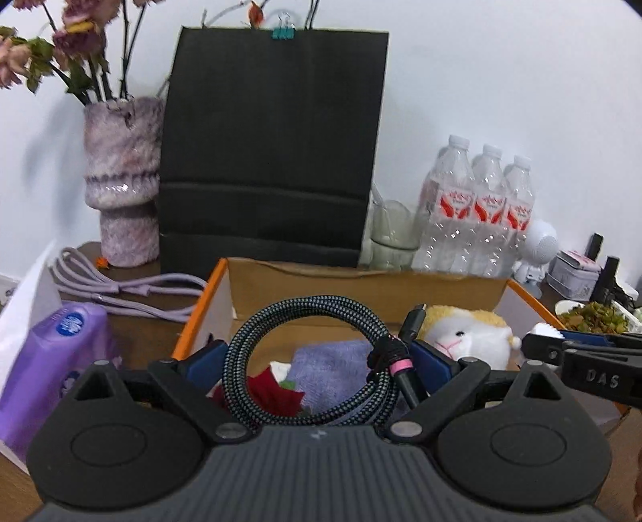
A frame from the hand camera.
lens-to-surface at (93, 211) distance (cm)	44.2
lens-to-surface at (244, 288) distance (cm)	29.2
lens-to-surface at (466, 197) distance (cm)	39.3
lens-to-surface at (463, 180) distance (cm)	38.9
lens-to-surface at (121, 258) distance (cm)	36.7
